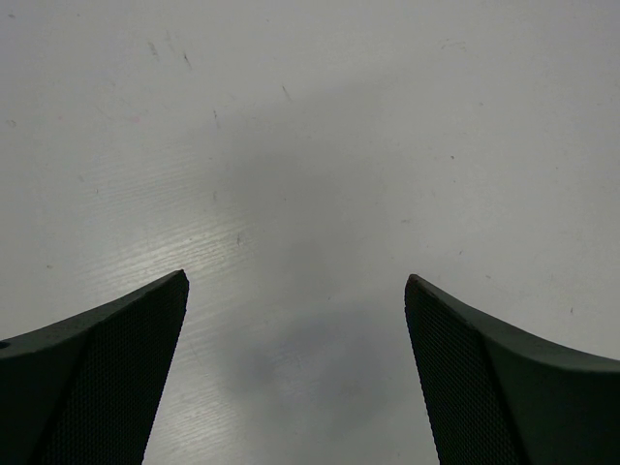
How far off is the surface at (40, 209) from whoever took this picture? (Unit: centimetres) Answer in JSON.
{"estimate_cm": 29}
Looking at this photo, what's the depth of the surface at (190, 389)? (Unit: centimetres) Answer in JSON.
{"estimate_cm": 28}
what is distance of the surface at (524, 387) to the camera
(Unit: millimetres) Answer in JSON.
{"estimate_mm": 65}
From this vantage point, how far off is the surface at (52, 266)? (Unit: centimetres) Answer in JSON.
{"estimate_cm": 28}
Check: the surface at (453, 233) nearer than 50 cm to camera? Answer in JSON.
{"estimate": true}
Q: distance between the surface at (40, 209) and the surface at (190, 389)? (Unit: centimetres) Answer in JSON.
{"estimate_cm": 18}
